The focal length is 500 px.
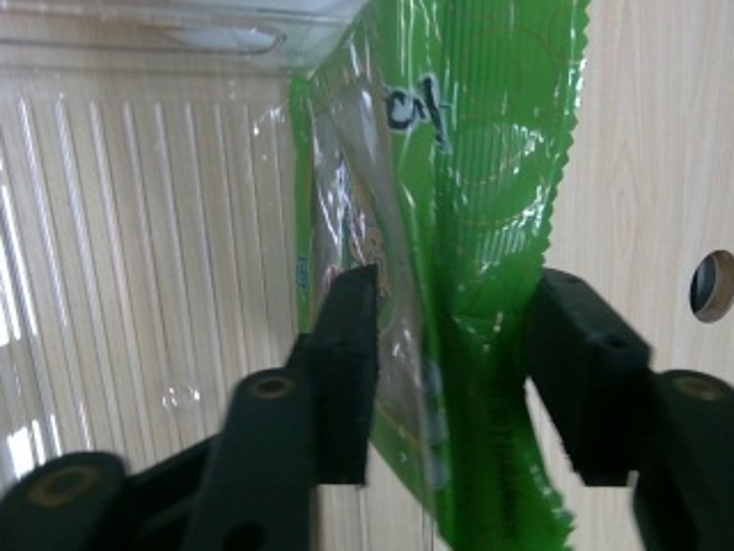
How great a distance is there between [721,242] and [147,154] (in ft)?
1.087

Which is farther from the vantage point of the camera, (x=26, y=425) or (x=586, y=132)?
(x=586, y=132)

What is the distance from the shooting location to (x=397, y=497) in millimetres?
258

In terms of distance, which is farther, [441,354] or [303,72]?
[303,72]

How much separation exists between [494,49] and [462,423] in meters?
0.066

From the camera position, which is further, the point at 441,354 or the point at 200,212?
the point at 200,212

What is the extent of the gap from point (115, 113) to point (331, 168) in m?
0.092

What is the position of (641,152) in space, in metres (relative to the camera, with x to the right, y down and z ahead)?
(0.155, -0.069, 0.268)

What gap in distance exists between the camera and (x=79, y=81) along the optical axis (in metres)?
0.183

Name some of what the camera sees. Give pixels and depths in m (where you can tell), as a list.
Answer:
- ribbed clear tray [97, 230]
- green packet [475, 173]: 0.084 m

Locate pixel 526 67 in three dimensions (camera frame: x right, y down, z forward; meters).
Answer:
(0.026, -0.034, 0.080)

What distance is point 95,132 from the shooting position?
187 mm

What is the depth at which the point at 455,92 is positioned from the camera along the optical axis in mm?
82

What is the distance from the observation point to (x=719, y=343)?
320 millimetres

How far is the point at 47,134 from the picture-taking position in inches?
7.18

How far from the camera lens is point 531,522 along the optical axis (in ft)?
0.280

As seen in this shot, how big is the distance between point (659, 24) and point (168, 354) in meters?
0.296

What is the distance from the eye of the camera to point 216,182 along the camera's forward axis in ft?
0.665
